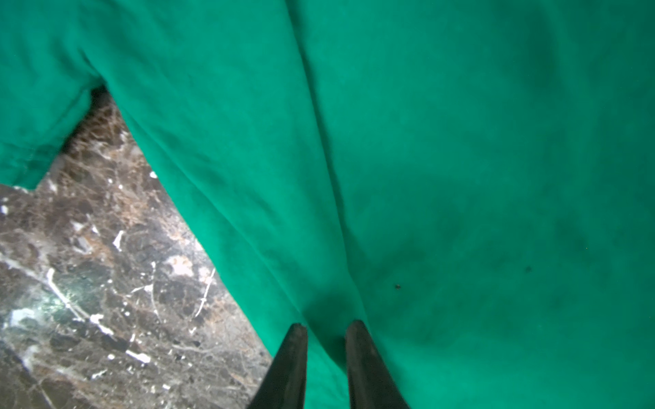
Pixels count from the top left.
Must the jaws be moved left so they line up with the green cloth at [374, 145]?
No

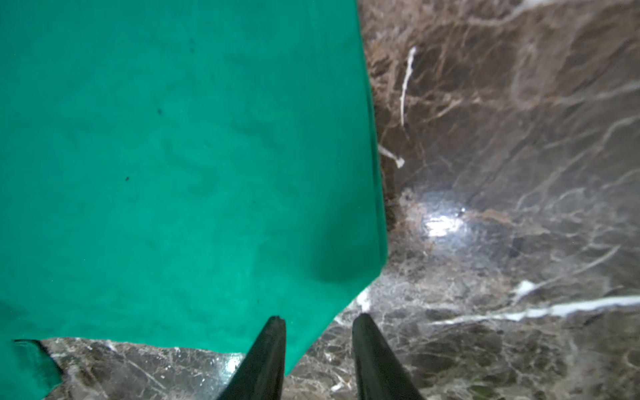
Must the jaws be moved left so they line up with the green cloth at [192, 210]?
Yes

